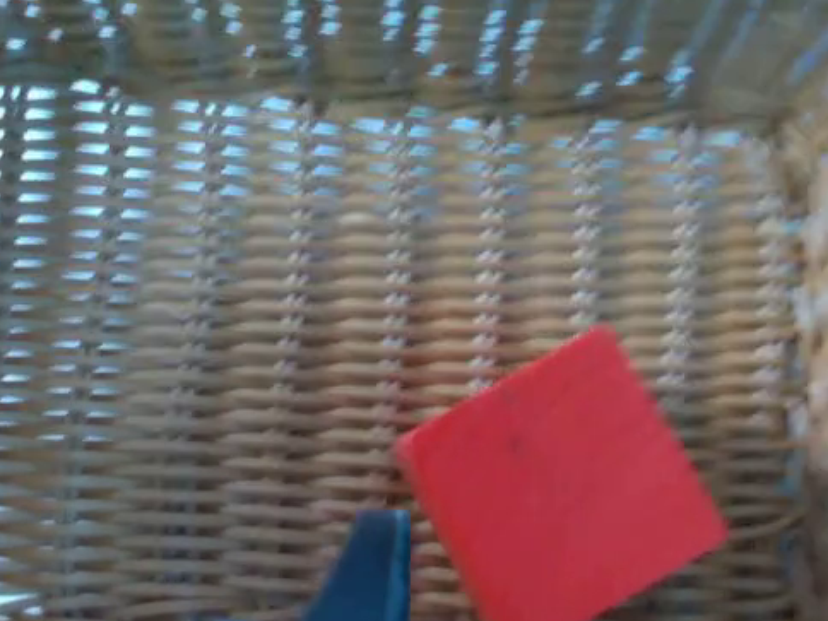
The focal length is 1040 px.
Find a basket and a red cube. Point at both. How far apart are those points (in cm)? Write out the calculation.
Basket: at (257, 158), depth ≈ 26.9 cm
Red cube: at (556, 486), depth ≈ 20.5 cm
Gap in the image plane ≈ 10.0 cm
Depth gap = 26.9 − 20.5 = 6.4 cm
Straight-line distance = √(gap in the image plane² + depth gap²) = √(10.0² + 6.4²) = 11.9 cm
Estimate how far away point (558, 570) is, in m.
0.202
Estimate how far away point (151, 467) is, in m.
0.252
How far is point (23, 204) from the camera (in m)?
0.267
